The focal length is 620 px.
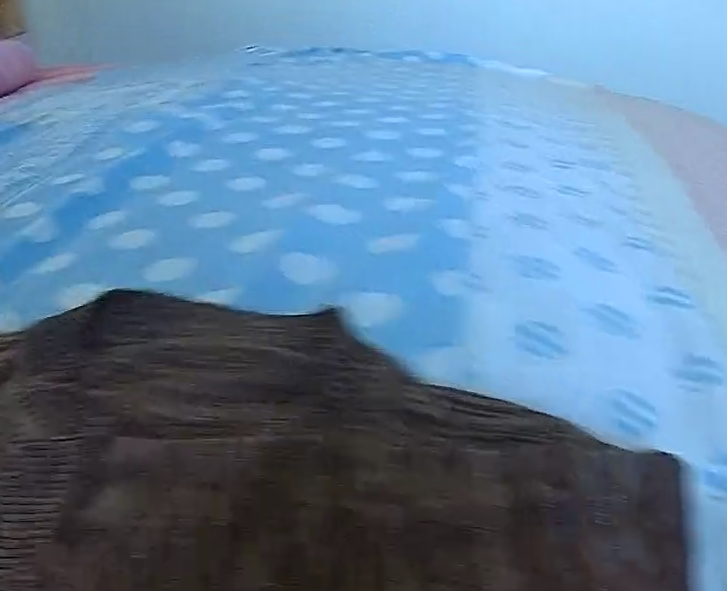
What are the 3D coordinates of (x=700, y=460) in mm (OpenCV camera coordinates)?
(150, 61, 235)

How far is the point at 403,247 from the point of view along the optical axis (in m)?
0.37

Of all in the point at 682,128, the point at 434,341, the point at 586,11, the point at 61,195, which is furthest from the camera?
the point at 586,11

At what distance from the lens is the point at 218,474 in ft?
0.67

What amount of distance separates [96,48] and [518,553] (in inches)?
96.31

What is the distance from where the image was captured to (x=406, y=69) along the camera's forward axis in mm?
981

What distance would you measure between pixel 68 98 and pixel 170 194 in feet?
1.76

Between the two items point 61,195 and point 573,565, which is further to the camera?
point 61,195

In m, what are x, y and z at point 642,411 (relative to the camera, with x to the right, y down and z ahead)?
(0.130, 0.046, 0.261)

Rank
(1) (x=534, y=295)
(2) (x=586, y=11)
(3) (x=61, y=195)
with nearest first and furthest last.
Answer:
(1) (x=534, y=295) → (3) (x=61, y=195) → (2) (x=586, y=11)

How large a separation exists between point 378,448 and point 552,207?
305mm

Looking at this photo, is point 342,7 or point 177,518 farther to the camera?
point 342,7

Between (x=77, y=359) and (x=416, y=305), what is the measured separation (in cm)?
17.1

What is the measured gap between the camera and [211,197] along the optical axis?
18.22 inches

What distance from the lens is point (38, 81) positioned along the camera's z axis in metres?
1.16

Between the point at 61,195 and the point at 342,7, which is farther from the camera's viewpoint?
the point at 342,7

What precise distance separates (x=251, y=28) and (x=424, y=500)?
7.023ft

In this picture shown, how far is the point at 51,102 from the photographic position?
2.736 ft

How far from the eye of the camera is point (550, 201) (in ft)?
1.53

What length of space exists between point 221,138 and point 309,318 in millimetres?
366

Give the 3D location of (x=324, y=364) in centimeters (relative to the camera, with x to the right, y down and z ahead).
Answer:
(-1.6, 2.8, 25.2)

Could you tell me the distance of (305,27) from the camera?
2003mm

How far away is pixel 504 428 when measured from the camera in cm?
22.6
